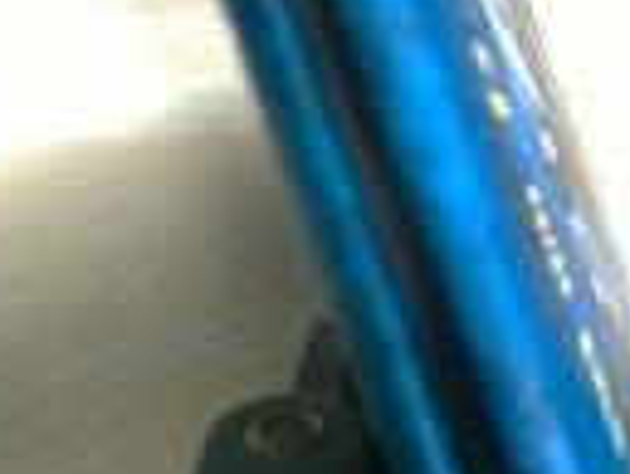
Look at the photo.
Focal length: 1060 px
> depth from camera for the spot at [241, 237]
~25.3 cm
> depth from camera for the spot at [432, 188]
~5.4 cm
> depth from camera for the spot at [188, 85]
~26.1 cm
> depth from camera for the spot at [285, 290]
~25.5 cm
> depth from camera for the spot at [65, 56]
~24.0 cm
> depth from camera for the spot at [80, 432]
~20.7 cm
